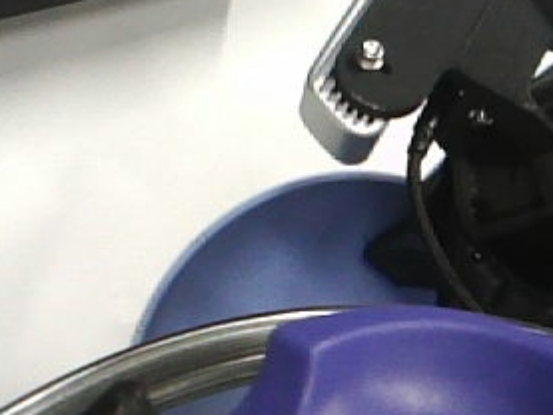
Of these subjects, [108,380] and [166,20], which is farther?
[166,20]

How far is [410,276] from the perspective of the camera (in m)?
0.364

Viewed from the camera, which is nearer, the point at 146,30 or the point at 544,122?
the point at 544,122

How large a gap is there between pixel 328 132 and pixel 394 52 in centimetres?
2.5

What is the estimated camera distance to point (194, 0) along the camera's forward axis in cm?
52.6

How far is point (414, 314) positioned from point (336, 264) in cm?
25.7

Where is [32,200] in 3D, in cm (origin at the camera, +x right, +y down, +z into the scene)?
(-11.5, -0.4, 49.0)

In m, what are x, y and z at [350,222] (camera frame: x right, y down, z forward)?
(0.027, 0.005, 0.357)

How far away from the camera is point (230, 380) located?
0.176 m

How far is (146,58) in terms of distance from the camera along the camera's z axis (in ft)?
1.691

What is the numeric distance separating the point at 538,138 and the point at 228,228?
12.0 centimetres

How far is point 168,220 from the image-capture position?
0.558 metres

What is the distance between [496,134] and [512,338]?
15.5cm

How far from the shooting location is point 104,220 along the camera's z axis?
525mm

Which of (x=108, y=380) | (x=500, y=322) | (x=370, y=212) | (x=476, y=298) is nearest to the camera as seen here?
(x=500, y=322)

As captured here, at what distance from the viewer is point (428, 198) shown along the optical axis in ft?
0.975

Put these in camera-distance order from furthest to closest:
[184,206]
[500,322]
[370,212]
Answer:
[184,206] → [370,212] → [500,322]

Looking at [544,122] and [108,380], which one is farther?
[544,122]

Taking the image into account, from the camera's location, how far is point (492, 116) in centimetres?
24.5

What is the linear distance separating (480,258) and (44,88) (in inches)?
10.63

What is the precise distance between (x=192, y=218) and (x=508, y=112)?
34.9 cm

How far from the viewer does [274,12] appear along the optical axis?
0.572m

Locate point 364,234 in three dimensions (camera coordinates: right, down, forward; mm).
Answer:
(32, 10, 364)
